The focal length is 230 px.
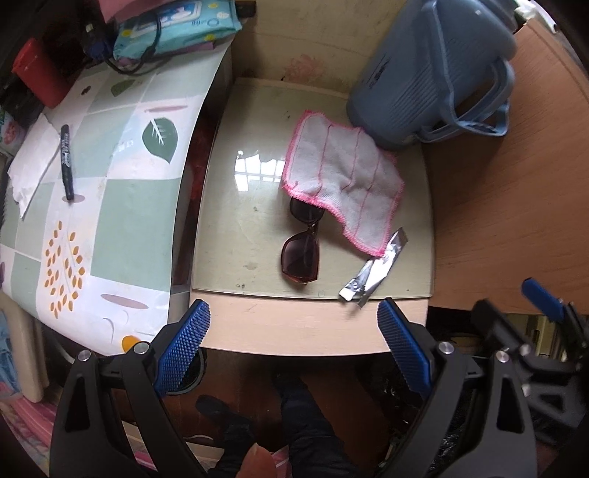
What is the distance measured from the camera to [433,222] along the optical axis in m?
0.37

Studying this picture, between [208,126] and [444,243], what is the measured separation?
1.595 feet

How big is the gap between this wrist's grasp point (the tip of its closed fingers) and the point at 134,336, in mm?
140

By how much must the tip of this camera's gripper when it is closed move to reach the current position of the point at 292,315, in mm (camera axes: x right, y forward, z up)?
(-1, 186, -73)

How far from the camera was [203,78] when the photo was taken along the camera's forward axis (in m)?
0.19

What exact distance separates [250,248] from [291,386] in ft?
2.16

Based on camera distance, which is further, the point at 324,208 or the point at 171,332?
the point at 324,208

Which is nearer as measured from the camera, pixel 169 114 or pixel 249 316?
pixel 169 114

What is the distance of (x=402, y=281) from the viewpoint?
0.34 meters

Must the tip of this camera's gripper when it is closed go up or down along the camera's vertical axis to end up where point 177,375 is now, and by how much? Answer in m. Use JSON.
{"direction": "down", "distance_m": 0.022}

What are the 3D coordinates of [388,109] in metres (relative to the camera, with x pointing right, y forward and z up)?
(0.144, 0.281, 0.198)

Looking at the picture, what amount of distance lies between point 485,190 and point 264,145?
13.96 inches

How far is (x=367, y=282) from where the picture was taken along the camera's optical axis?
12.53 inches

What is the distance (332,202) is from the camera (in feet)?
0.94

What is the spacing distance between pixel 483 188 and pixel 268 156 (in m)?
0.34

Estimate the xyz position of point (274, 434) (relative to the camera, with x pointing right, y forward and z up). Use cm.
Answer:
(-9.1, 77.6, -91.6)

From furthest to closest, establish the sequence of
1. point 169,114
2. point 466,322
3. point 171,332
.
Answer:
point 466,322, point 169,114, point 171,332

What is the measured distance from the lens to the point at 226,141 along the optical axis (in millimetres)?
328

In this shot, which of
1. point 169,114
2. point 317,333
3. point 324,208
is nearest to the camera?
point 169,114

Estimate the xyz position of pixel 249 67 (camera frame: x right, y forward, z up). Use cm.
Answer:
(-8.8, 35.5, 34.8)

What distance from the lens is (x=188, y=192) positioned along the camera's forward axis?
0.38m

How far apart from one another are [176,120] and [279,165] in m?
0.18

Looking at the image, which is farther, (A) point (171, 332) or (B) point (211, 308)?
(B) point (211, 308)

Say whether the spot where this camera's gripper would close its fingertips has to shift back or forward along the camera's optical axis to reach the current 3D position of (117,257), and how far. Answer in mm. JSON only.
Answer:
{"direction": "forward", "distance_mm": 25}

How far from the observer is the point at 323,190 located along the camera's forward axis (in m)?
0.29

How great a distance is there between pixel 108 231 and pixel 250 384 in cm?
89.9

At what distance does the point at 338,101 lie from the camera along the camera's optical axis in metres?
0.38
